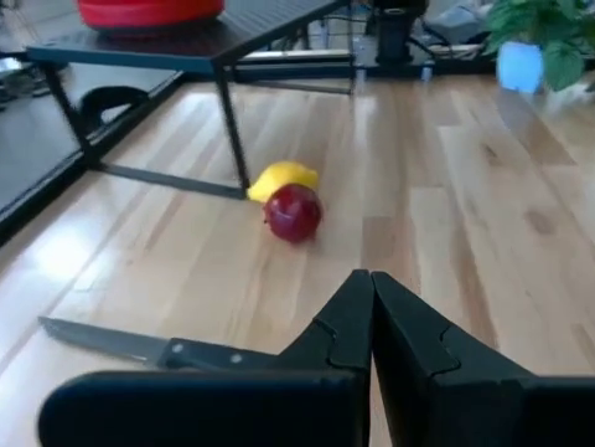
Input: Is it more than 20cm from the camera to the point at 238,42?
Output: Yes
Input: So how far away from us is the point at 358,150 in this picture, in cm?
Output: About 47.4cm from the camera.
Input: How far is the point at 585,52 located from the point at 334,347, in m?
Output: About 0.616m apart.
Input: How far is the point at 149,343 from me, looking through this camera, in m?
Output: It's about 0.268m away.
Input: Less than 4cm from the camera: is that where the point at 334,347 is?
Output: No
